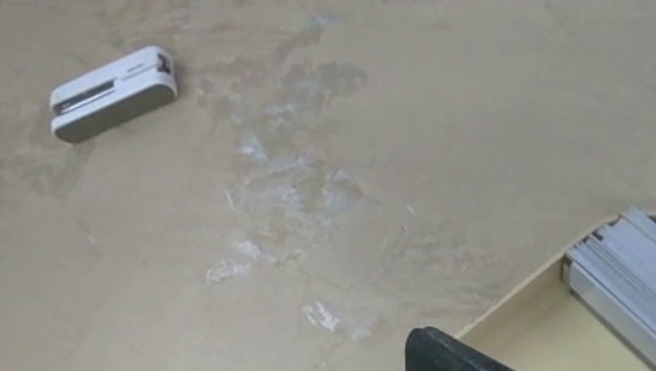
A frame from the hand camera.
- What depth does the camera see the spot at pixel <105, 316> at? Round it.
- The camera is 51cm from the spot at pixel <105, 316>.
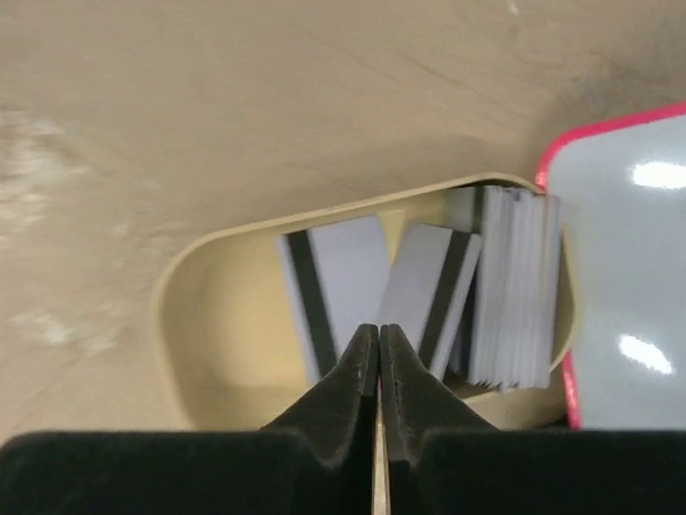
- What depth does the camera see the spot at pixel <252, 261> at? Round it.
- The camera is 27cm from the spot at pixel <252, 261>.
